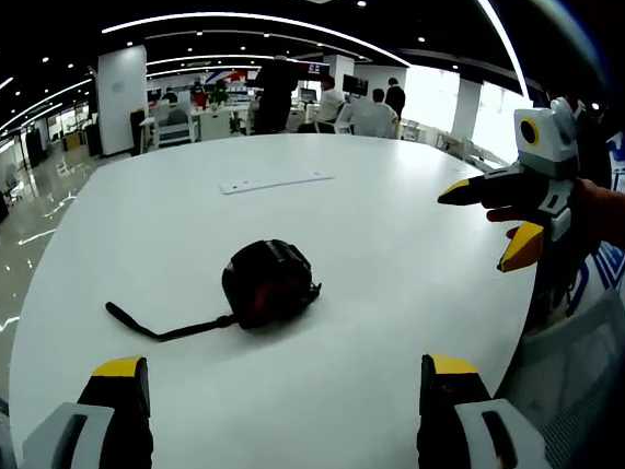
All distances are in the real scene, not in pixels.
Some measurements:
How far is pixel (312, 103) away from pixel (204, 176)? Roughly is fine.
392 centimetres
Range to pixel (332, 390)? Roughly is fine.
18 centimetres
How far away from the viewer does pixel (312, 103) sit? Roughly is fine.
375 centimetres
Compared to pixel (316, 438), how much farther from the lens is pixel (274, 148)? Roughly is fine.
67 centimetres
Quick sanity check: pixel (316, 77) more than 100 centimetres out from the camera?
yes
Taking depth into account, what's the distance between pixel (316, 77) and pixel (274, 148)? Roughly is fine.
354 centimetres
